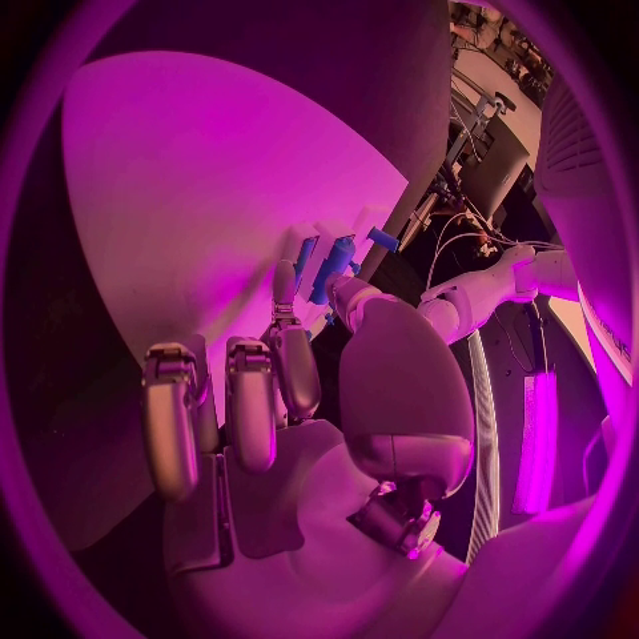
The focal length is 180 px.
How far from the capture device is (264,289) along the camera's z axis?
140 mm

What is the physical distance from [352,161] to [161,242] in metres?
0.134

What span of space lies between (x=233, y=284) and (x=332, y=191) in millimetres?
92

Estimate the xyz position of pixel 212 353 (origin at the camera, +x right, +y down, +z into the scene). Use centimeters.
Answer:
(-8.5, 2.3, 13.3)

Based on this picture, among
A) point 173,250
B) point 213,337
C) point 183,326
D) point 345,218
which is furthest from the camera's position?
point 345,218

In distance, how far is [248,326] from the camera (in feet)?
0.516

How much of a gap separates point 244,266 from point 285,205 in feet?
0.130

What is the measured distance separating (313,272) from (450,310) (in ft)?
1.040

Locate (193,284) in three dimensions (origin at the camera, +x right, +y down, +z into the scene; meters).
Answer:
(-0.063, -0.015, 0.080)

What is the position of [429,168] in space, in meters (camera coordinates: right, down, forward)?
(0.303, -0.320, 0.352)

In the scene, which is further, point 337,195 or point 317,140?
point 337,195

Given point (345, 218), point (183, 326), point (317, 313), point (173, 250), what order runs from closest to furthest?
point (173, 250) → point (183, 326) → point (345, 218) → point (317, 313)

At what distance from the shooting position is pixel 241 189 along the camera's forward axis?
0.070 meters

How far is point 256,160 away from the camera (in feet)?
0.216

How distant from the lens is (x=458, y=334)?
1.034 ft

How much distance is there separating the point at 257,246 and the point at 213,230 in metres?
0.035

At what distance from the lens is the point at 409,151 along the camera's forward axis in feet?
0.632

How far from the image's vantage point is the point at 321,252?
142 millimetres

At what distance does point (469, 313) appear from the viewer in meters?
0.300

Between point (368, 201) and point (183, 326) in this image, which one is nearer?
point (183, 326)

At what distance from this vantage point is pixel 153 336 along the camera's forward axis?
2.87 inches

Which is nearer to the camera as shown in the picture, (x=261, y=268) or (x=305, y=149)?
(x=305, y=149)

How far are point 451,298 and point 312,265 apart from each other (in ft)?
1.140
